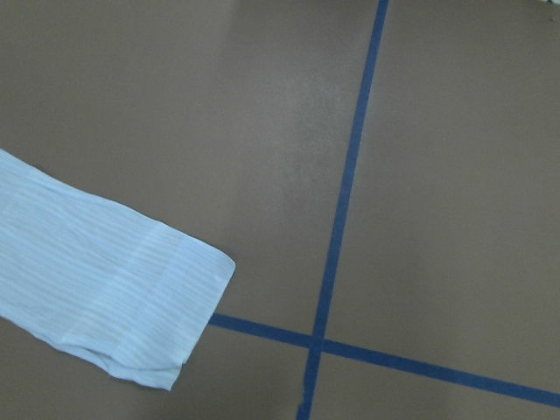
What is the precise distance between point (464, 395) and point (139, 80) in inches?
15.69

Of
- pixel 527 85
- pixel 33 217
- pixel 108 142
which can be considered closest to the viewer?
pixel 33 217

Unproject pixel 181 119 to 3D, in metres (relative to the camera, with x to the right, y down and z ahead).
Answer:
(-0.094, -0.084, 0.382)

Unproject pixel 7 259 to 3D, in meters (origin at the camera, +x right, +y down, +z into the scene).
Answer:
(-0.229, 0.042, 0.338)

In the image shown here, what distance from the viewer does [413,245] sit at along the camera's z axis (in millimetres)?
349

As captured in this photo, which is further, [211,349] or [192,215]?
[192,215]

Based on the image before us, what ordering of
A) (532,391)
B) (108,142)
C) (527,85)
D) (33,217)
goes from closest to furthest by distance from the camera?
(532,391), (33,217), (108,142), (527,85)

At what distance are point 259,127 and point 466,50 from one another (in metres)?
0.229

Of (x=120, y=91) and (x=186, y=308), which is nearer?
(x=186, y=308)

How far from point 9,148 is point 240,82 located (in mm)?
222

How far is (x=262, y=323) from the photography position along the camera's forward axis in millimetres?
327

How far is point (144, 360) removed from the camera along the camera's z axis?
12.30 inches

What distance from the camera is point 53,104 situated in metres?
0.385

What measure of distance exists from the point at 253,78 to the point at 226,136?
0.225 feet

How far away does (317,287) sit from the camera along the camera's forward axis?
337 millimetres

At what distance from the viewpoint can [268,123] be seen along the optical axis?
383 millimetres

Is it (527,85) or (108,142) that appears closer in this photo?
(108,142)

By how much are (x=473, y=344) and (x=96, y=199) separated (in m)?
0.340

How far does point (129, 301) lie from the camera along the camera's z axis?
32.8 cm

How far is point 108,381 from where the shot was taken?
31.3 centimetres

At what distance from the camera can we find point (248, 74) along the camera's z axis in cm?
39.9

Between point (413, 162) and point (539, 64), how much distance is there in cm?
17.8

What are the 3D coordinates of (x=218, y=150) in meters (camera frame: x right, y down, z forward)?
(-0.058, -0.053, 0.373)
